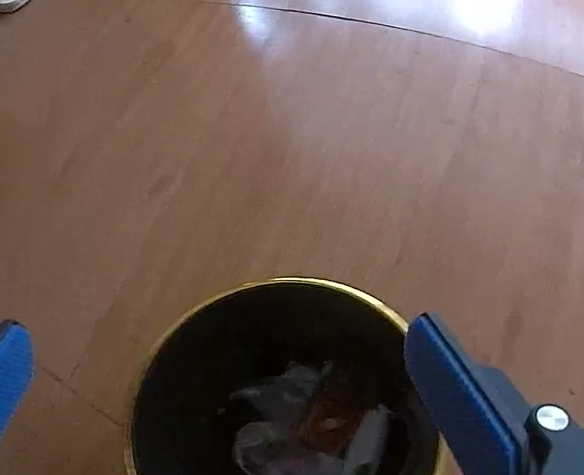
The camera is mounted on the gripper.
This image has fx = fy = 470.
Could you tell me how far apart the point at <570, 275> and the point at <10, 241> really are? It's about 0.928 m.
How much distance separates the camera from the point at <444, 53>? Around 0.750 m.
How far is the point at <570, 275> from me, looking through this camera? Estimated at 0.564 m.
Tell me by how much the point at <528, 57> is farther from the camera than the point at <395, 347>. Something like 0.345 m.
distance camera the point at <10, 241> That's 0.759 m.
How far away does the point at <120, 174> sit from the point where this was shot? Looks like 0.772 m.
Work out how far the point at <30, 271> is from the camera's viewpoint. Roughly 0.722 m.
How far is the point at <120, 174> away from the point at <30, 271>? It comes to 0.237 m.
